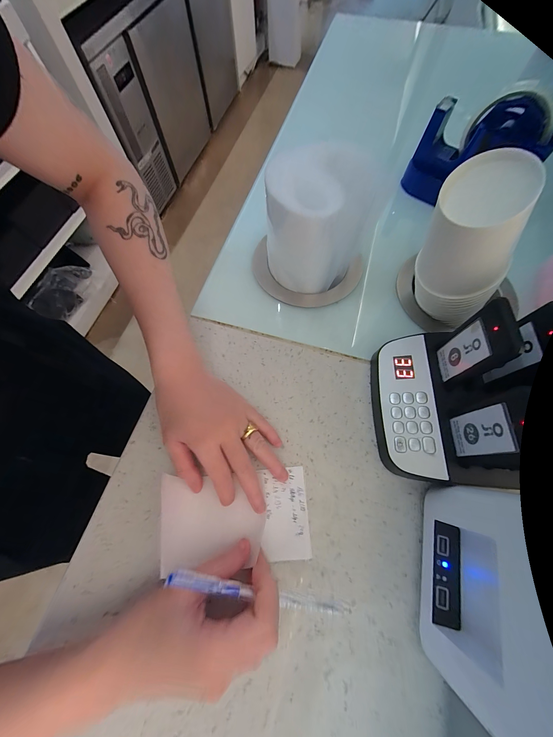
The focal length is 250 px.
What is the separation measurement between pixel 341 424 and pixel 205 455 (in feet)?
0.47

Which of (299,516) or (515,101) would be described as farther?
(515,101)

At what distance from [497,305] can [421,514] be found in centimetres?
19.9

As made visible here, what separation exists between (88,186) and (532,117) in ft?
1.61

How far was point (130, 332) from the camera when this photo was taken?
4.190 feet

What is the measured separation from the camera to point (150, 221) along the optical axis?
26.0 cm

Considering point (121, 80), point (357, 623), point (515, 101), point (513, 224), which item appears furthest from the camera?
point (121, 80)

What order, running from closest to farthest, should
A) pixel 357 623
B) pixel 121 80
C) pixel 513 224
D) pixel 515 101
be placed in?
pixel 513 224
pixel 357 623
pixel 515 101
pixel 121 80

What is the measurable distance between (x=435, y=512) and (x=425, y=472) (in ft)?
0.14

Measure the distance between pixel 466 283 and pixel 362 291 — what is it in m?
0.14

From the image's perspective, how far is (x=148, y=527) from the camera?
0.810ft

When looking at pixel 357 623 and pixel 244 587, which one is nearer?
pixel 244 587

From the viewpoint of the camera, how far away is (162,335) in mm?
252

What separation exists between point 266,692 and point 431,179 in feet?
1.95

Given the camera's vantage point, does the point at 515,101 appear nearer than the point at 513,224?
No

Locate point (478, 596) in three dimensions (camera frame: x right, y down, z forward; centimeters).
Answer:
(15.5, 17.6, 19.6)

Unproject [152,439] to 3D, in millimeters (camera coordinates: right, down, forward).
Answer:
(-133, 76, 273)

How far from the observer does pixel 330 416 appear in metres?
0.28

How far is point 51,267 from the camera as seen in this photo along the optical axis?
1.10 metres

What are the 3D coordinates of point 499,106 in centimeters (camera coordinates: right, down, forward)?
(25.7, -30.3, 29.4)

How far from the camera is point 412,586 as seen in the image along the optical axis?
226mm

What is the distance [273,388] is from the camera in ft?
0.97

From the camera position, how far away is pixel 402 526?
0.24 metres
